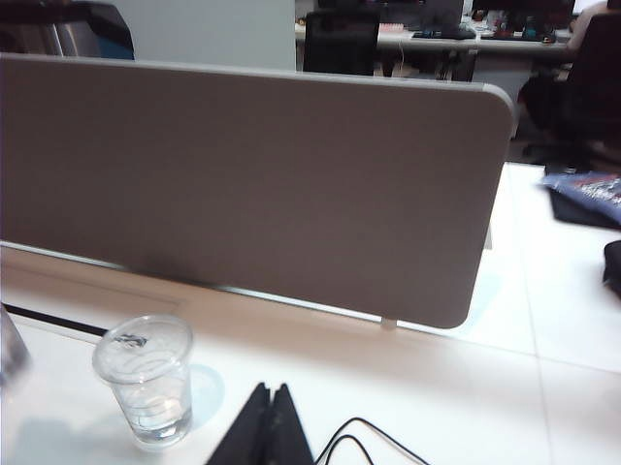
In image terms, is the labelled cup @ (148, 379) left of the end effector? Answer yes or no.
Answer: yes
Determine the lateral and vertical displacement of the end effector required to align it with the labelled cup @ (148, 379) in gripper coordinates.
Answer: 15.4 cm left, then 25.8 cm down
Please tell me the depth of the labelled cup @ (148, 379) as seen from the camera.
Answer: 42.1 cm
